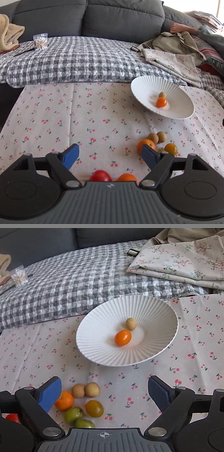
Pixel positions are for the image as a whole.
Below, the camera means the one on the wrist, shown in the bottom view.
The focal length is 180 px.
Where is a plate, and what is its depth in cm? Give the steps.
Pixel: (104, 352)
Edges: (77, 346), (176, 315)
Span in the image = sqrt((176 - 77)**2 + (346 - 315)**2) = 104 px
Physical span ~ 21.6 cm
Depth = focal length * physical span / span in the image = 180 * 21.6 / 104 = 37.4 cm
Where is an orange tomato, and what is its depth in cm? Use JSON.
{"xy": [122, 337], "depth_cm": 38.1}
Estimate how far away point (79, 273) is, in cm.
58.9
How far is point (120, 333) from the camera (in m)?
0.385
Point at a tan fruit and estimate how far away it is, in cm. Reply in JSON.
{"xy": [130, 323], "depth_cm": 40.7}
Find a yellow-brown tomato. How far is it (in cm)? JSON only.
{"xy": [94, 408], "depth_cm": 27.8}
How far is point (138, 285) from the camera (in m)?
0.472
